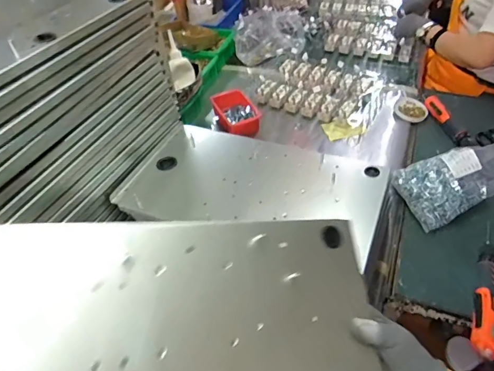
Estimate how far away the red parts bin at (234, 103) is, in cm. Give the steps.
Edge pixels: (214, 112), (260, 113)
Physical size: about 13.2 cm
Size in pixels = sqrt((260 - 214)^2 + (113 - 112)^2) = 46 px
Focal length: about 380 px
Depth = focal length * physical size / size in pixels = 380 * 13.2 / 46 = 109.0 cm
